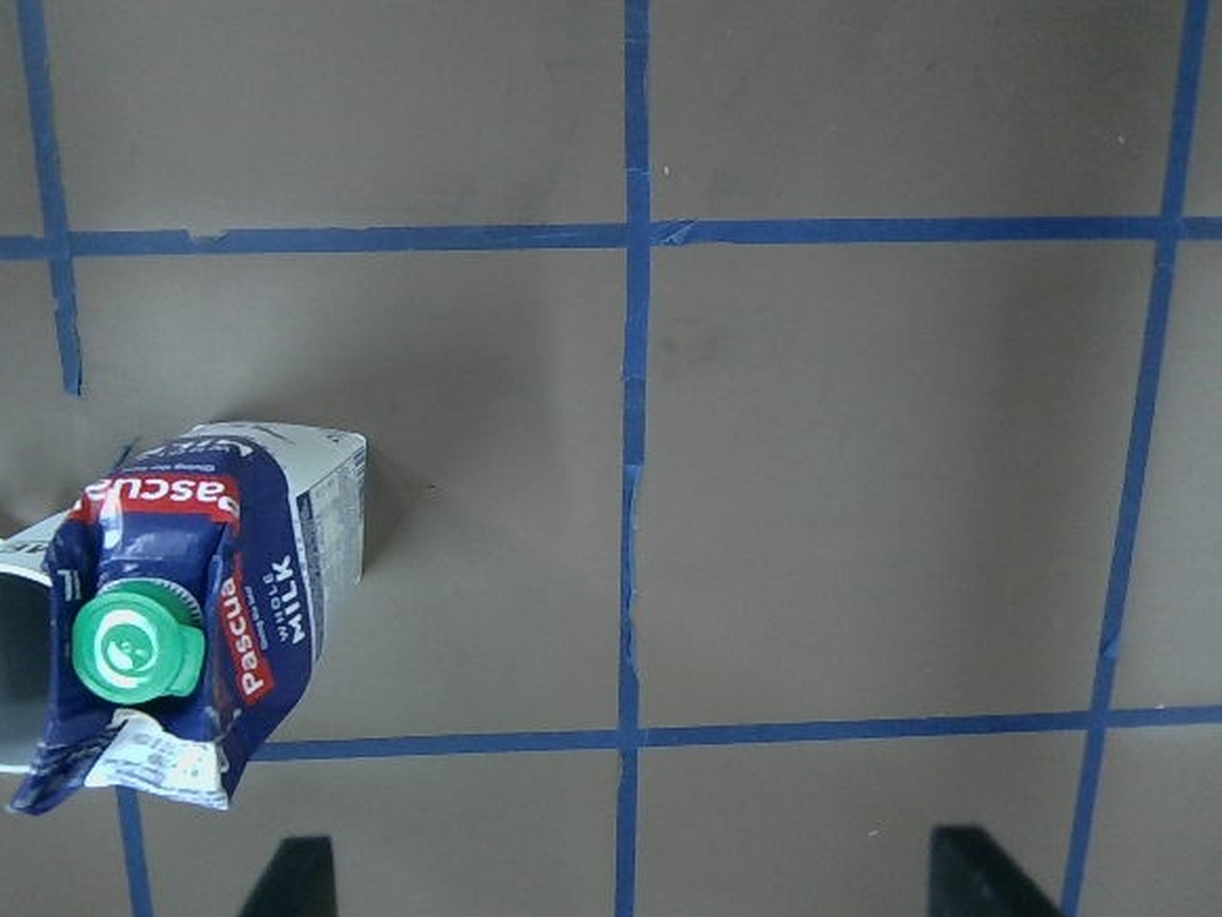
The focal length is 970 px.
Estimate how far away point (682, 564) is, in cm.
46.0
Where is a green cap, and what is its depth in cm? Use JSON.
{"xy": [135, 636], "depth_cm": 25.5}
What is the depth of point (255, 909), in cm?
12.2
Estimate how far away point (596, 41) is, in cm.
40.1
